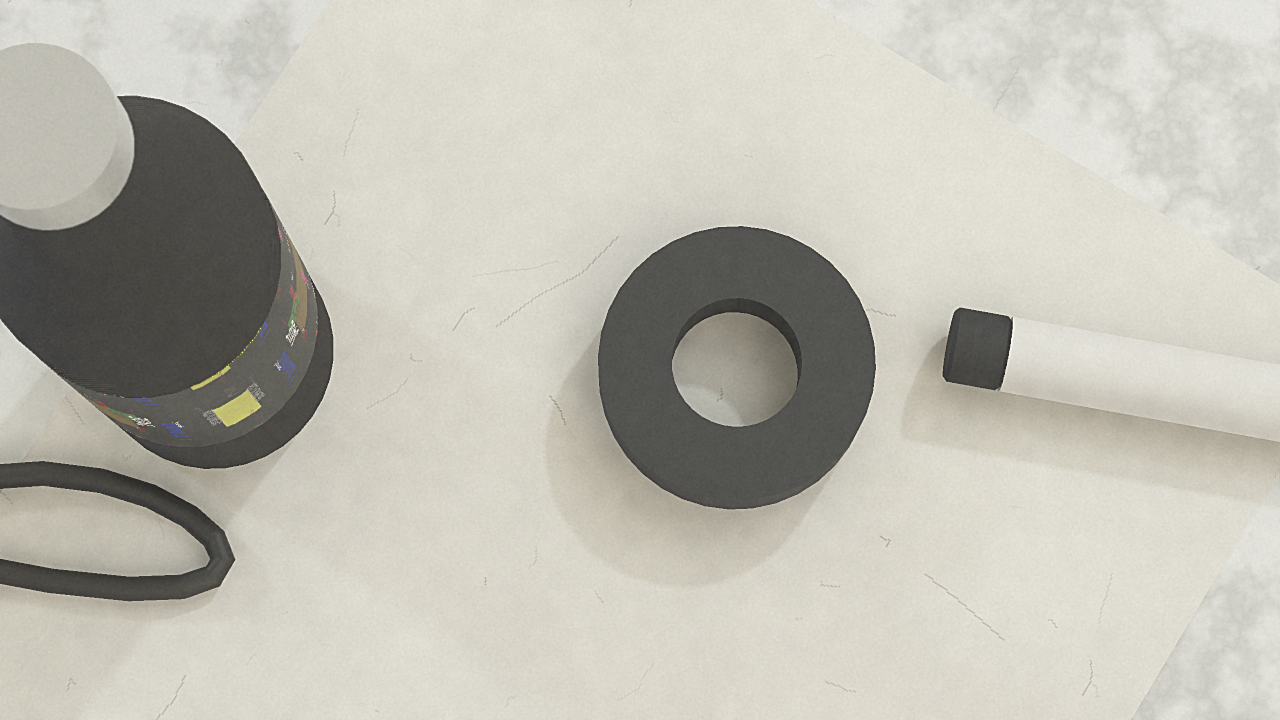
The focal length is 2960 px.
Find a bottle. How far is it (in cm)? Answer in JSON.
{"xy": [152, 267], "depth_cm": 57.5}
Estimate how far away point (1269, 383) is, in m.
0.727
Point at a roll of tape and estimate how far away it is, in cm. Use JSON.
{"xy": [765, 292], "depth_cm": 73.0}
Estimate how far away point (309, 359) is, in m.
0.703
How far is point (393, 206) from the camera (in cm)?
75.3
